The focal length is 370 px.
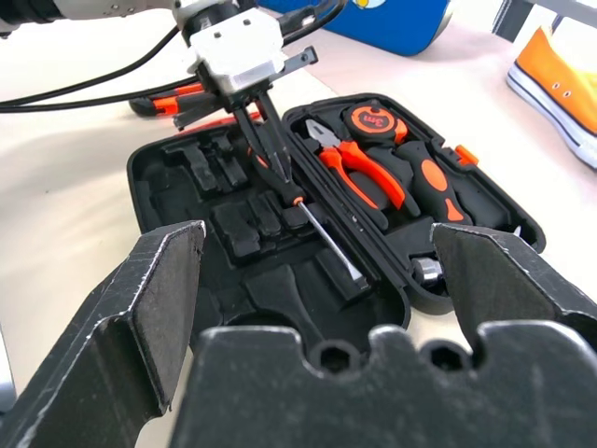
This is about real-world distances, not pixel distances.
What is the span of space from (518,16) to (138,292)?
3.528 ft

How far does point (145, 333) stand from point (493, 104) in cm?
55.5

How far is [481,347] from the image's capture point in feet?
0.160

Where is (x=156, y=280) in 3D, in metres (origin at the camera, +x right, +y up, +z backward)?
(-0.025, -0.010, -0.067)

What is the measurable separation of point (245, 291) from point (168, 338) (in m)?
0.182

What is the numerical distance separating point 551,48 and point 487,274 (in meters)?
0.563

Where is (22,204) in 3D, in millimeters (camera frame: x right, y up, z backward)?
(-227, 16, -306)

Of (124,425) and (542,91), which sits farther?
(542,91)

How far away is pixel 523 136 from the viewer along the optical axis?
0.452m

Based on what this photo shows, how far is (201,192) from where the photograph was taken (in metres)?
0.311

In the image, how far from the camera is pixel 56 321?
24.6cm

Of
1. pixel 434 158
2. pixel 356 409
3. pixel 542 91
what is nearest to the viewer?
pixel 356 409

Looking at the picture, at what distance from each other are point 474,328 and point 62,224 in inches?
12.36

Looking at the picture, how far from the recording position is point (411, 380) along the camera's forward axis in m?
0.043

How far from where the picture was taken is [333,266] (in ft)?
0.880

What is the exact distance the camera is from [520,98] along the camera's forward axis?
513mm

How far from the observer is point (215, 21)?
0.795 ft

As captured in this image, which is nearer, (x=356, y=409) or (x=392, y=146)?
(x=356, y=409)

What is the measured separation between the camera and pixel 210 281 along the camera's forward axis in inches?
10.35

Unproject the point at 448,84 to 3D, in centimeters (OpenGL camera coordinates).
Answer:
(21.6, 19.5, -51.6)

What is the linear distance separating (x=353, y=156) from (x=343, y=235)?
9.2 centimetres

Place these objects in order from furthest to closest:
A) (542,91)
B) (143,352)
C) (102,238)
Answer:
(542,91) > (102,238) > (143,352)

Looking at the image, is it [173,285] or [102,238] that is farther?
[102,238]
